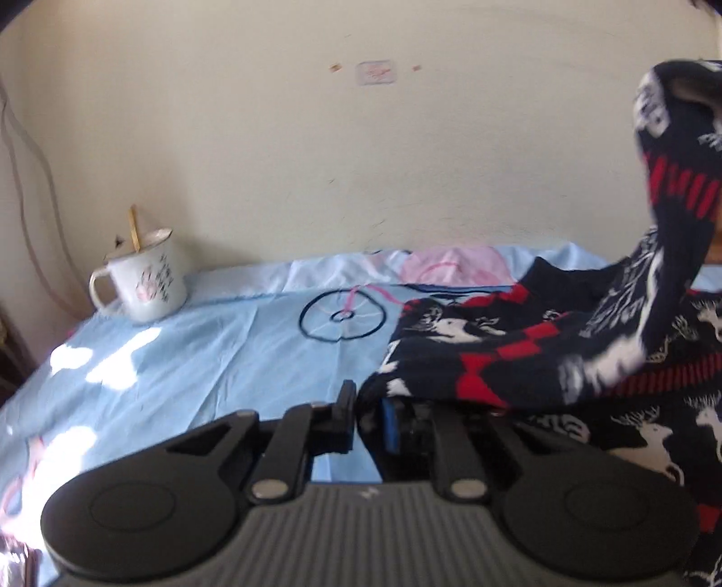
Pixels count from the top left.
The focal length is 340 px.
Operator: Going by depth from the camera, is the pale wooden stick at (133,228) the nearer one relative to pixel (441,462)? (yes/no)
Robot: no
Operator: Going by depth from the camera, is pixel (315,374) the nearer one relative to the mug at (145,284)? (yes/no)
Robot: yes
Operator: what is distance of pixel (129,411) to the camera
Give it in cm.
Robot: 20.5 centimeters.
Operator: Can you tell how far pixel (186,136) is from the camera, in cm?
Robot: About 30.0 centimeters from the camera.
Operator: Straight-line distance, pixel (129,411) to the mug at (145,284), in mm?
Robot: Around 154 millimeters, point to point.
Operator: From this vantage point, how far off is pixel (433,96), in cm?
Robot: About 26.9 centimeters.
